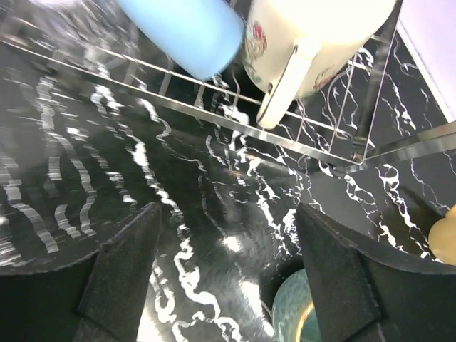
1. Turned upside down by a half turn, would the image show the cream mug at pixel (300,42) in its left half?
yes
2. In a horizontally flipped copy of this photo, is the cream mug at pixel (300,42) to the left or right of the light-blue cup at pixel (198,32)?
left
